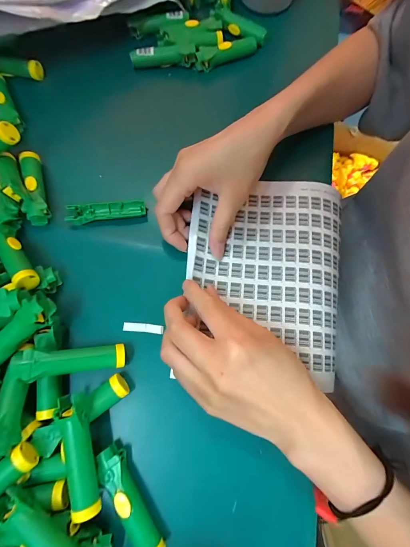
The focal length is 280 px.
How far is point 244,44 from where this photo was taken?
349 mm

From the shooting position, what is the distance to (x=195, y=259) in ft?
0.888

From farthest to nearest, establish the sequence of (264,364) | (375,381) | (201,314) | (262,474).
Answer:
(375,381), (262,474), (201,314), (264,364)

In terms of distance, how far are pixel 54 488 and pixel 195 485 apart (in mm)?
109

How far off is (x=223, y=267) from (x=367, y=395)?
0.649 ft

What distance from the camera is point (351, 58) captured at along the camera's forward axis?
264 millimetres

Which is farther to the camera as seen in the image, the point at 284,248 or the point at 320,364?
the point at 284,248

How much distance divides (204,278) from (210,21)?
32.9 centimetres

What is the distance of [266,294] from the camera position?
271 millimetres

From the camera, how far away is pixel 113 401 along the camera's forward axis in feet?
0.760

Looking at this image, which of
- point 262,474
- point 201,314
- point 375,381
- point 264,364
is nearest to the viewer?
point 264,364

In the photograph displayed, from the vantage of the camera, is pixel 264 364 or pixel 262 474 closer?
pixel 264 364

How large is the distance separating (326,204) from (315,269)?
0.074m

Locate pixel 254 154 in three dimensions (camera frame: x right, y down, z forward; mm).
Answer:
(41, -99, 237)

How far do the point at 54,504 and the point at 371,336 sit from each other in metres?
0.312

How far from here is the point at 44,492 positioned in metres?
0.208

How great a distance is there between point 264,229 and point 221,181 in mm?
74

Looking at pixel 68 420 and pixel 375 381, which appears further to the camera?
pixel 375 381

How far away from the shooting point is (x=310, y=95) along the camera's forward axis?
0.259m

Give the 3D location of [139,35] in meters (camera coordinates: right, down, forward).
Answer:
(-0.084, -0.306, 0.365)

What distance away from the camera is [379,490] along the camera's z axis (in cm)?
18.3

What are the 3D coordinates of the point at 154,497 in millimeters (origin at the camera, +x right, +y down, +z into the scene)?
(-41, 179, 226)

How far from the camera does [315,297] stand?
0.885 feet
